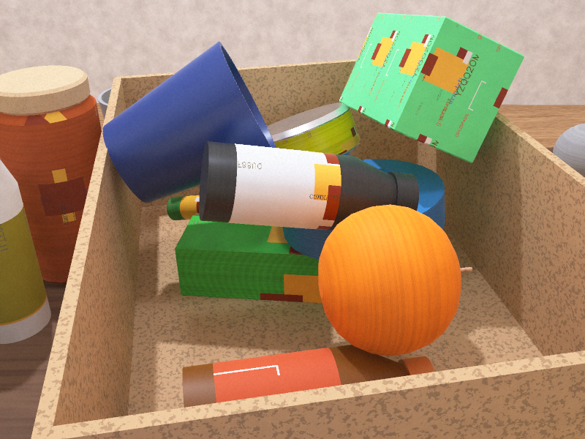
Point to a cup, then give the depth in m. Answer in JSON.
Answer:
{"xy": [183, 126], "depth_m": 0.382}

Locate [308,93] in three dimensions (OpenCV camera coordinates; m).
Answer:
(0.014, -0.107, 0.551)

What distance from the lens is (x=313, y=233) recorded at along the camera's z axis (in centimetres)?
40.5

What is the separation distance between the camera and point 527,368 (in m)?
0.22

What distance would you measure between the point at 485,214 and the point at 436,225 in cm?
15.1

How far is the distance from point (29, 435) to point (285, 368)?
0.15m

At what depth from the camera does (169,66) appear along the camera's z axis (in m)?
2.98

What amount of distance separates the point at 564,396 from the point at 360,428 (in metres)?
0.07

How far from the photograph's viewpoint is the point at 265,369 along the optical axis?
0.32 m

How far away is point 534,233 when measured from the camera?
39.1cm

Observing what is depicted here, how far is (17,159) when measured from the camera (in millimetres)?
426

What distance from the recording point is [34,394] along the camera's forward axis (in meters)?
0.38

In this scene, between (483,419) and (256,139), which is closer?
(483,419)

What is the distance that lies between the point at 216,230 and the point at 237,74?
10.9 centimetres

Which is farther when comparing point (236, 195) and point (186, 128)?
point (186, 128)

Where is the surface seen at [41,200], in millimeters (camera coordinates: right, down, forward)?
(-170, -13, 439)

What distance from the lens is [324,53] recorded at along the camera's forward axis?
289.8cm

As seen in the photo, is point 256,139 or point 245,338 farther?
point 245,338

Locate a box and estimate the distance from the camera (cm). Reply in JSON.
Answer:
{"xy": [431, 80], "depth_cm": 39.0}
